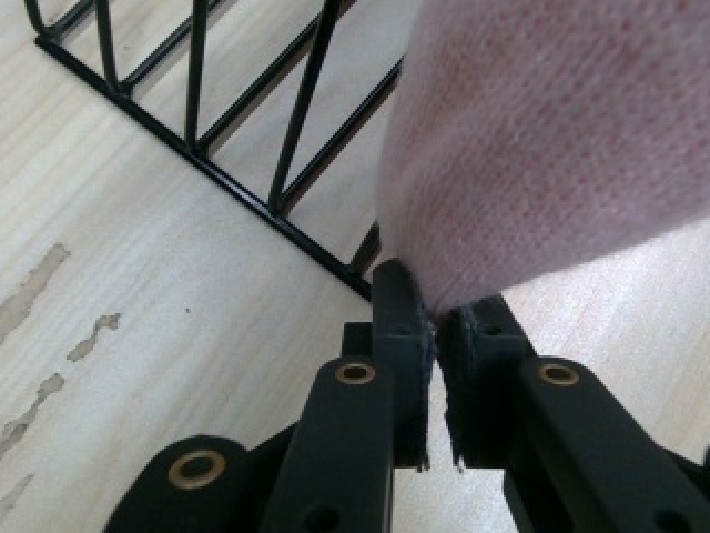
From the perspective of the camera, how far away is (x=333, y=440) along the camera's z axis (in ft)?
0.192

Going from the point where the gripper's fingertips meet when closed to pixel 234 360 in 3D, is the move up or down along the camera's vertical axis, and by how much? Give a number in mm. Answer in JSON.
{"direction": "down", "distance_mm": 22}

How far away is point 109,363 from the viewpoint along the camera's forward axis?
0.146 metres

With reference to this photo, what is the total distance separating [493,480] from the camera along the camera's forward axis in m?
0.144

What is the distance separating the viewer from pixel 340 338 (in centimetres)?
14.9

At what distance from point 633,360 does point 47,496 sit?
0.182 metres

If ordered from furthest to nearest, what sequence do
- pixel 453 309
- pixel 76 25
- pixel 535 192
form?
pixel 76 25, pixel 453 309, pixel 535 192

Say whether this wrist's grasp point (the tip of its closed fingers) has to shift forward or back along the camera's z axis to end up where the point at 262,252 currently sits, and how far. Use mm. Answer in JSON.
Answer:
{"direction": "forward", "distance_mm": 42}

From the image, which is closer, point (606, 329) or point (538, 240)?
point (538, 240)

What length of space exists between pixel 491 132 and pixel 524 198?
1.0 cm

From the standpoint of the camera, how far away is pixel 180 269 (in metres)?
0.152

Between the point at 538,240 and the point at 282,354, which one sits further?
the point at 282,354

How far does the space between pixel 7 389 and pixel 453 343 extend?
134 millimetres

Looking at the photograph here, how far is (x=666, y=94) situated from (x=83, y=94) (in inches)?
6.70

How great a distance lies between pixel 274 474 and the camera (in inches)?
2.48

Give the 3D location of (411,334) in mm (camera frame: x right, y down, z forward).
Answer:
(9, 11, 77)

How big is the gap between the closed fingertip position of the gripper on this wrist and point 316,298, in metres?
0.050

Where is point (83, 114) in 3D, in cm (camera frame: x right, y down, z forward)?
(-8.8, -4.9, 16.0)

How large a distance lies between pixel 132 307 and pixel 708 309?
188 mm

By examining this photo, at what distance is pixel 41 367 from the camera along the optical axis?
0.146 m

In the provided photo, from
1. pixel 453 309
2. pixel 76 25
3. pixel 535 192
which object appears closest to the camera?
pixel 535 192

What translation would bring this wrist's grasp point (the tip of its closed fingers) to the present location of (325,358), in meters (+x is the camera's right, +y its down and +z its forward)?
(-0.026, 0.022, 0.037)

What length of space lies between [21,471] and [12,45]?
0.134m

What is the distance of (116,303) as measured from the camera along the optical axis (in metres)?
0.149

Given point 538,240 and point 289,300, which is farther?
point 289,300

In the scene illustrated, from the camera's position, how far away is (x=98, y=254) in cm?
15.2

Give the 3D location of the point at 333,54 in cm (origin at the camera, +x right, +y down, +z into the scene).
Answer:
(-0.7, -7.4, 16.7)
